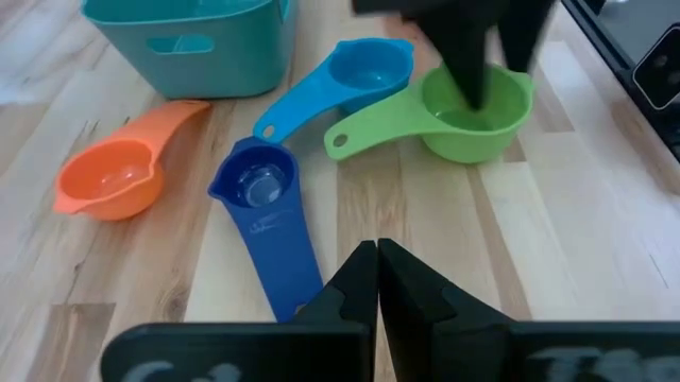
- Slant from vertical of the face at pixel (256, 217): 84°
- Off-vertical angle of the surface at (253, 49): 11°
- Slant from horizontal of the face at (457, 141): 81°
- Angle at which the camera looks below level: 55°
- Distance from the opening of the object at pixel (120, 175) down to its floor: 2 cm
